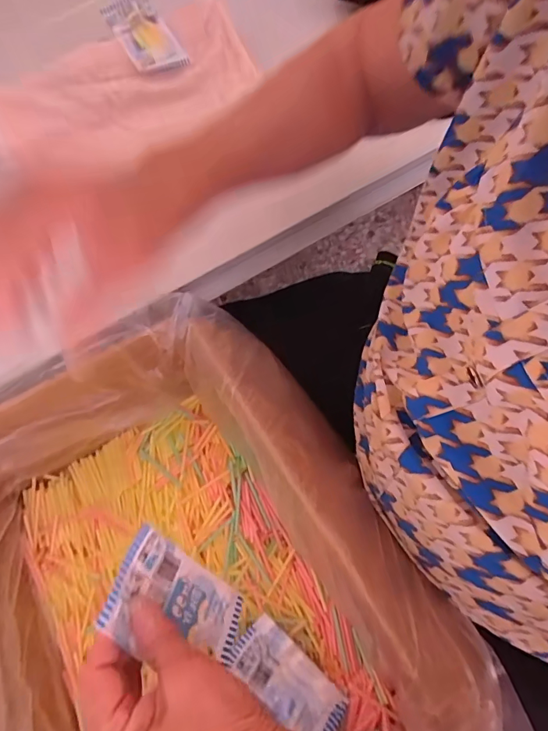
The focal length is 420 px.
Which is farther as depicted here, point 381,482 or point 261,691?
point 261,691

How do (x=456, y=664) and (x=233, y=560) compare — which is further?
(x=233, y=560)

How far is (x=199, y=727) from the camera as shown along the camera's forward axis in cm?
21.7

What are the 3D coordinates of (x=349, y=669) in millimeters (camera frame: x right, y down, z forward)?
(71, 283, 406)

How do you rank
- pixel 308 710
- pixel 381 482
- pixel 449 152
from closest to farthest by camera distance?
pixel 449 152 < pixel 381 482 < pixel 308 710

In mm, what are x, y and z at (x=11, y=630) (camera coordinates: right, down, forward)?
(-210, 211, 351)

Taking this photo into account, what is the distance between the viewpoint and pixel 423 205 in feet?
1.030

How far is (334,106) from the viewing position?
1.026 feet

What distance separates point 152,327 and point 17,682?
0.280 metres

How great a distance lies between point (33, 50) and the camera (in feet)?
3.131

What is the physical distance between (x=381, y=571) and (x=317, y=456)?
95 mm

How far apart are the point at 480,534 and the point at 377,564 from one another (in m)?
0.087

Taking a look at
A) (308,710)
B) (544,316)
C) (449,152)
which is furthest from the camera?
(308,710)

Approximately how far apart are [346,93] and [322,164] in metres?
0.055

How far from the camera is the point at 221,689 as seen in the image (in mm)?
232

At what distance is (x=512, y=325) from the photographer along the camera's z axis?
0.218m

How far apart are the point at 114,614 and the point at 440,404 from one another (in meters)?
0.233

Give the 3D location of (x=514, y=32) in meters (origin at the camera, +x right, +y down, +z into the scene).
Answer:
(0.124, -0.172, 0.203)

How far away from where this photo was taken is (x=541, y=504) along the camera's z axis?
0.708ft

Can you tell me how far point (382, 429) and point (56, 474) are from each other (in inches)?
15.13

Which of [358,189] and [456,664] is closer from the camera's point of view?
[456,664]

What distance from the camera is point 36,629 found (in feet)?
1.314

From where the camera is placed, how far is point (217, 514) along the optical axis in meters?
0.445
